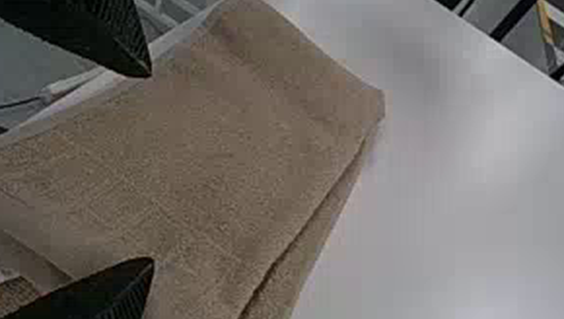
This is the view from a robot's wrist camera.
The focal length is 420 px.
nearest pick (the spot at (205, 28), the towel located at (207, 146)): towel located at (207, 146)
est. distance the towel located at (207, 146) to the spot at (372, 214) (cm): 14.1
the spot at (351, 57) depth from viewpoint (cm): 47.8
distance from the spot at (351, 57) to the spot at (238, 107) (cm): 19.5
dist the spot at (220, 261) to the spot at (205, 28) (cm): 22.4
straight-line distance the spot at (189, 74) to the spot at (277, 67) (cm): 7.5
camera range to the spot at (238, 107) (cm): 33.9
